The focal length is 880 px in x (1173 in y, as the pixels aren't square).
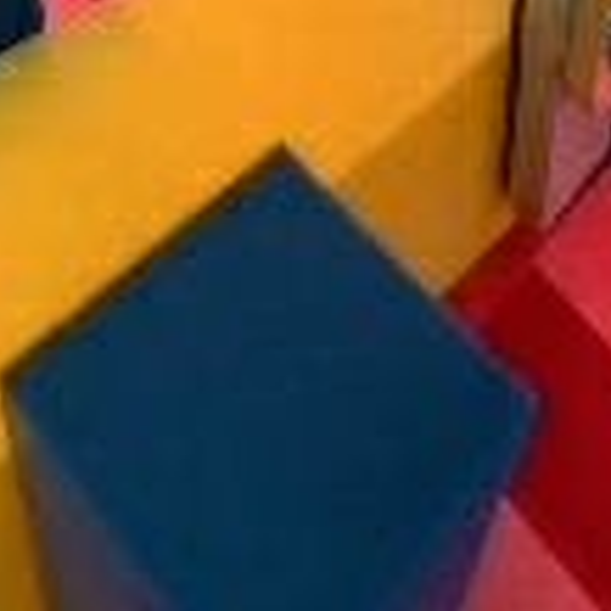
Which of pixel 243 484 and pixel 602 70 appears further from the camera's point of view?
pixel 602 70

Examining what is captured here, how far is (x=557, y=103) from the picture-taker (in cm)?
11.4

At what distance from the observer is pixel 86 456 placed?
0.215 ft

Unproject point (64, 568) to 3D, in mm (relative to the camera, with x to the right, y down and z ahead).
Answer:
(-20, 17, 77)

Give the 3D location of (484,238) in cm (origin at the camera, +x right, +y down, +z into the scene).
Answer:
(2.9, -0.8, 13.7)

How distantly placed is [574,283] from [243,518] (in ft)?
0.37

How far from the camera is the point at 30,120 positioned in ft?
0.31

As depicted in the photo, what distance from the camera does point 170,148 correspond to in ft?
0.31

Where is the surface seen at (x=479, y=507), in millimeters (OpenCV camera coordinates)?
(14, 12, 70)

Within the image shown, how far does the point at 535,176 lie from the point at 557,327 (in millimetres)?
48

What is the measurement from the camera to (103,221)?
0.286ft

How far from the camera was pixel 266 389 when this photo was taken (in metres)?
0.07

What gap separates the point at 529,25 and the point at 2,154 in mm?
63

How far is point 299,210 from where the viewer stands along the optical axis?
0.08m

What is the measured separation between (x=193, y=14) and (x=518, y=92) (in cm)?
4.4

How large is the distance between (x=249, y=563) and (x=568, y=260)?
11.7 cm

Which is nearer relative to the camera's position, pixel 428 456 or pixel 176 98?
pixel 428 456

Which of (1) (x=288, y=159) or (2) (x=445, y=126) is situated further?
(2) (x=445, y=126)

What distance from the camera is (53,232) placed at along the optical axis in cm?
8.6

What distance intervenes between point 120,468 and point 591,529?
139 mm

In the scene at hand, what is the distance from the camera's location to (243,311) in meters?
0.07
